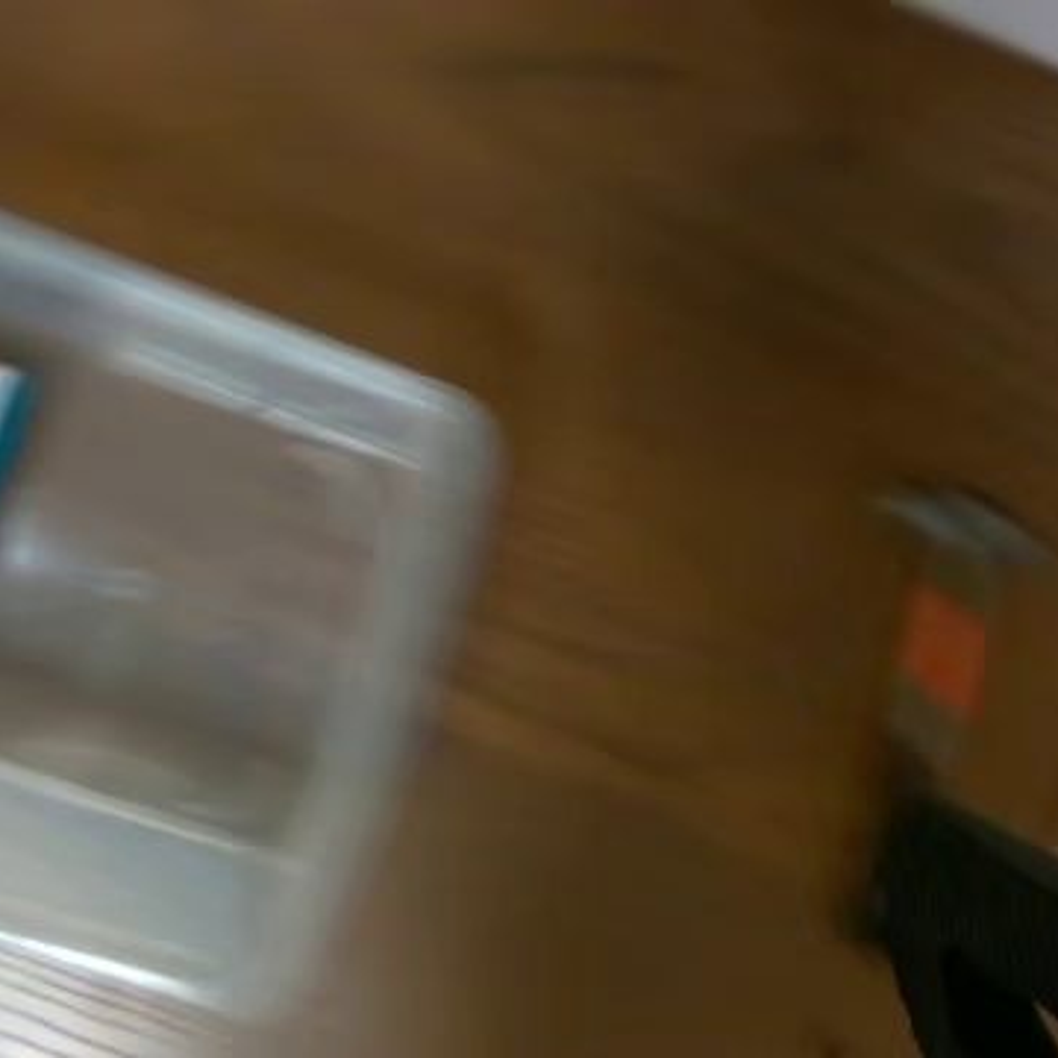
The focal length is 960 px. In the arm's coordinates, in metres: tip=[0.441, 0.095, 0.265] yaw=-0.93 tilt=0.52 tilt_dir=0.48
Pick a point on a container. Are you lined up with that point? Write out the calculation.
Container: pixel (157, 689)
Spot straight below the gripper: (346, 672)
Gap right in the image ≈ -0.072 m
Gap up in the image ≈ -0.008 m
Image right, in the arm's axes = (cos(yaw), sin(yaw)) = (cos(-0.93), sin(-0.93)) = (0.598, -0.802)
Image up, in the arm's axes = (-sin(yaw), cos(yaw)) = (0.802, 0.598)
Move = gap right × image right + gap up × image up = -0.072 × (0.598, -0.802) + (-0.008) × (0.802, 0.598) = (-0.049, 0.053) m
Target = tip + move = (0.441, 0.095) + (-0.049, 0.053) = (0.392, 0.148) m
Length of the move = √((-0.049)² + 0.053²) = 0.072 m
Lined up (within 0.02 m)? 0.072 ≥ 0.02, so no
